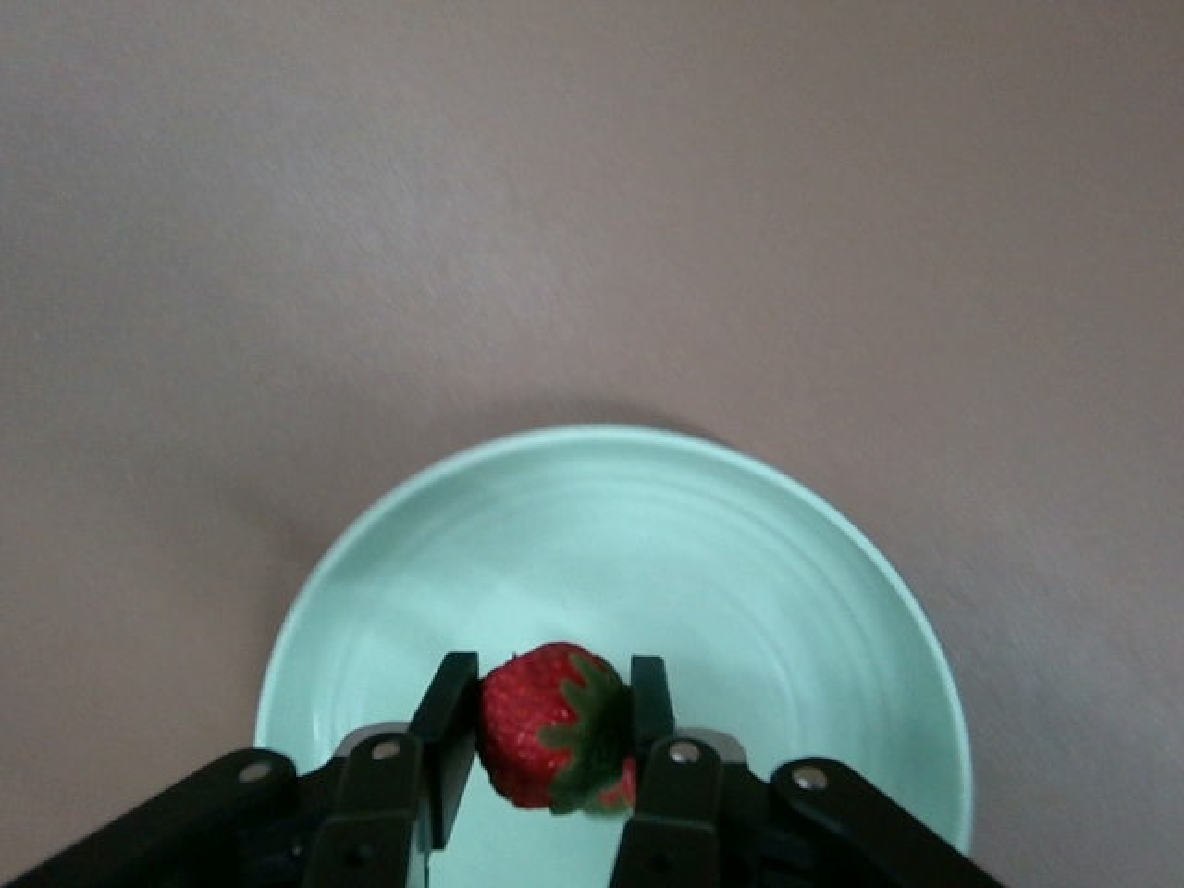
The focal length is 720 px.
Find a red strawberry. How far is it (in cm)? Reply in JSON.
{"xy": [535, 722], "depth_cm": 13.7}
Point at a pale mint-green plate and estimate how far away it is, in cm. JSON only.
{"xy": [609, 535], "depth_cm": 21.3}
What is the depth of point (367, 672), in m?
0.214
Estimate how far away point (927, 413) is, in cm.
21.3
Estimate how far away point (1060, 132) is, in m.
0.207
